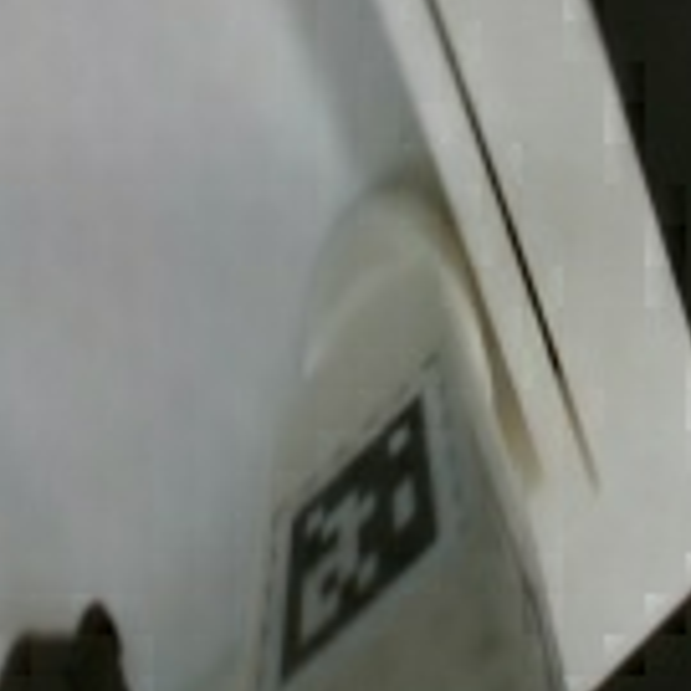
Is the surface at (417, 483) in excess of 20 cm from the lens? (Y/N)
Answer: N.
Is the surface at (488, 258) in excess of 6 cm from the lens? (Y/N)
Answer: Y.
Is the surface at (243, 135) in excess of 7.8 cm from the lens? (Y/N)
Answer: Y.
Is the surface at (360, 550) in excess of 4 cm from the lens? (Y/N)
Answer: Y.
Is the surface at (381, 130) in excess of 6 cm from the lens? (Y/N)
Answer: Y.
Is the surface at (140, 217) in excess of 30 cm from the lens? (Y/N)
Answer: N.
